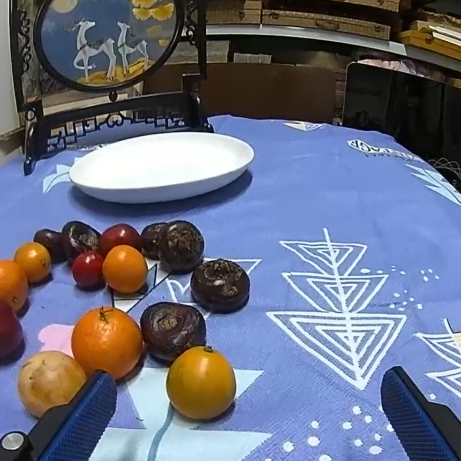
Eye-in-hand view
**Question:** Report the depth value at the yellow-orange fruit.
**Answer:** The camera is 0.154 meters from the yellow-orange fruit.

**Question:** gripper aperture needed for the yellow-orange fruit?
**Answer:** Looks like 0.037 meters.

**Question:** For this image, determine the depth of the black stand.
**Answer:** 0.471 meters from the camera.

